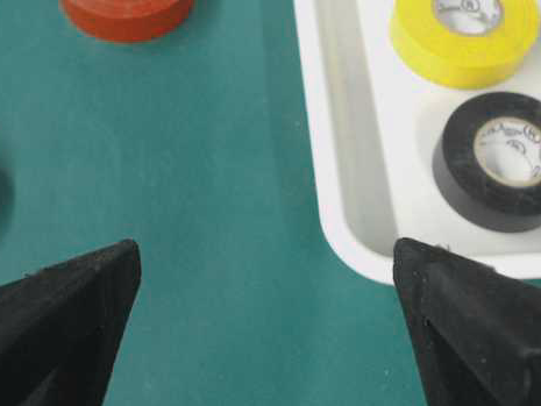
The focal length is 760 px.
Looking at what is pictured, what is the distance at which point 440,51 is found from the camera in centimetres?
37.4

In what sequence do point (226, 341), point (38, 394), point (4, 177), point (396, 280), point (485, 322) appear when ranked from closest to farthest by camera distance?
point (485, 322) → point (38, 394) → point (396, 280) → point (226, 341) → point (4, 177)

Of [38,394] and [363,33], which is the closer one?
[38,394]

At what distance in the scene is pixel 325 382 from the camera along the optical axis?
1.019ft

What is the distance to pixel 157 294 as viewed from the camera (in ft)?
1.068

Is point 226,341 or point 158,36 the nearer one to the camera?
point 226,341

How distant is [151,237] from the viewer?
33.8 centimetres

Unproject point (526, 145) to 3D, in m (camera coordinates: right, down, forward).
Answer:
(0.121, -0.027, 0.357)

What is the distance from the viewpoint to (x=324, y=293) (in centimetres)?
32.9

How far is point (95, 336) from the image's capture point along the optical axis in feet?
0.436

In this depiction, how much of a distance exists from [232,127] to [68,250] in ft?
0.321

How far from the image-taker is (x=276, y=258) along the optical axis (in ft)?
1.104

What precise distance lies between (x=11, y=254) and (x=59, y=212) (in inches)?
1.11

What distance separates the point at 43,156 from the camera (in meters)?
0.355

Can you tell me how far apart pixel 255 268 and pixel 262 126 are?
7.5 centimetres

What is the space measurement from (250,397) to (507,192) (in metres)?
0.145

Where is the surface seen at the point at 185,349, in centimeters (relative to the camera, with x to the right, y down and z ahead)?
(-3.6, 6.1, 31.4)

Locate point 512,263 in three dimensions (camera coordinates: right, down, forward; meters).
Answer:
(0.096, 0.024, 0.297)

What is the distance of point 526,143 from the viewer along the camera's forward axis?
0.356 metres

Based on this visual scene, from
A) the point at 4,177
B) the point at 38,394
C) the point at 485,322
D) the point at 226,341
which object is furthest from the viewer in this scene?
the point at 4,177

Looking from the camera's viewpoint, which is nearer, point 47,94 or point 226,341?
point 226,341

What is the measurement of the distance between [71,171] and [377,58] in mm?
164
